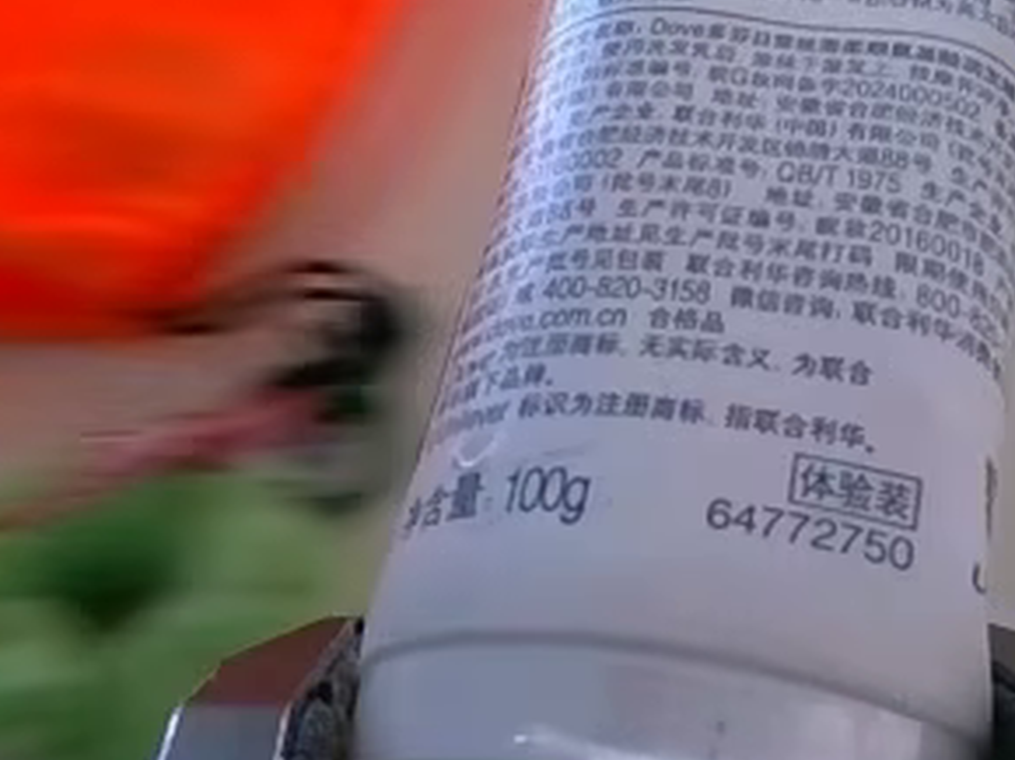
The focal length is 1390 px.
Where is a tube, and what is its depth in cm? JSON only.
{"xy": [792, 243], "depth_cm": 8.7}
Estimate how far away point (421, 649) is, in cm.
8.1
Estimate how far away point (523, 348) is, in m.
0.088
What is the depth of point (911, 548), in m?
0.079
